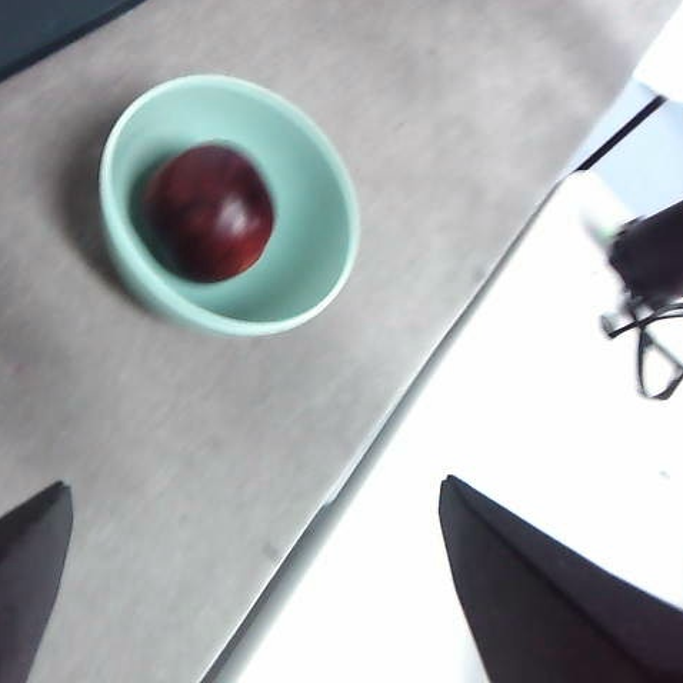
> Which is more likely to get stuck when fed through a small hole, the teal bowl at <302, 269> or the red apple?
The teal bowl.
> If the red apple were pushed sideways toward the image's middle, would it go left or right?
Right.
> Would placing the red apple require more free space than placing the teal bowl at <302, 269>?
No.
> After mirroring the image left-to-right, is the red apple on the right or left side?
Right.
